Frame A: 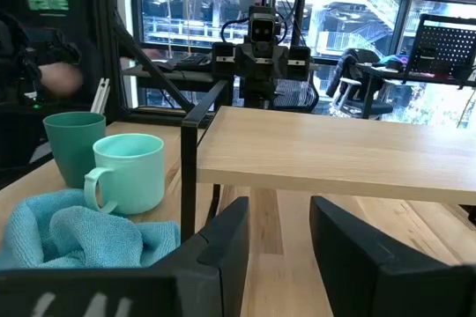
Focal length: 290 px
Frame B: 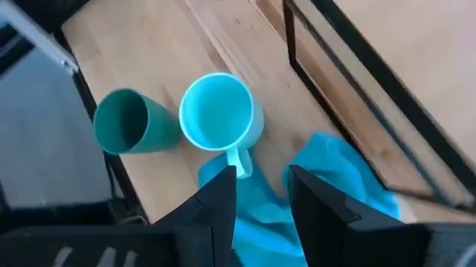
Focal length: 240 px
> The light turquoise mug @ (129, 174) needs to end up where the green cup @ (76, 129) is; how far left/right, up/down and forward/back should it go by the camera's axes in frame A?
9.0 centimetres left, 6.0 centimetres up, 3.7 centimetres forward
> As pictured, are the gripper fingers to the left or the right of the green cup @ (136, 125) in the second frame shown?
Right
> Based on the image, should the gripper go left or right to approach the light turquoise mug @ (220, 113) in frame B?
Left
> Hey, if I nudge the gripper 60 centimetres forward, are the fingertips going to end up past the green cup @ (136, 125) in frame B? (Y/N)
Y
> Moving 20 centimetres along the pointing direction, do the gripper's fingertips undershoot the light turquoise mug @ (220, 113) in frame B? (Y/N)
Y
